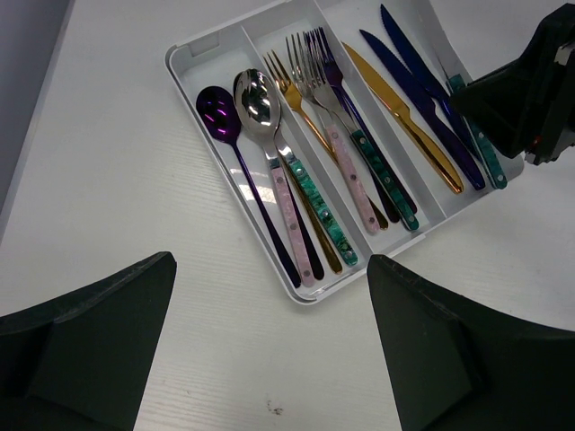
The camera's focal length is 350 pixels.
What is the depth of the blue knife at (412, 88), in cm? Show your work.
Real size ≈ 20.3 cm
Opposite edges: (373, 35), (485, 187)
Size in pixels = √((485 - 373)² + (187 - 35)²) = 189 px
Depth = focal length × real size / size in pixels = 350 × 20.3 / 189 = 37.6 cm
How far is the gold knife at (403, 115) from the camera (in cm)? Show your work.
Real size ≈ 19.8 cm
Opposite edges: (346, 44), (463, 190)
Size in pixels = √((463 - 346)² + (190 - 44)²) = 187 px
Depth = focal length × real size / size in pixels = 350 × 19.8 / 187 = 37.1 cm
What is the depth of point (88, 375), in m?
0.086
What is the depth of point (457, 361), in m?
0.074
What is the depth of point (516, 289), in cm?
35.7
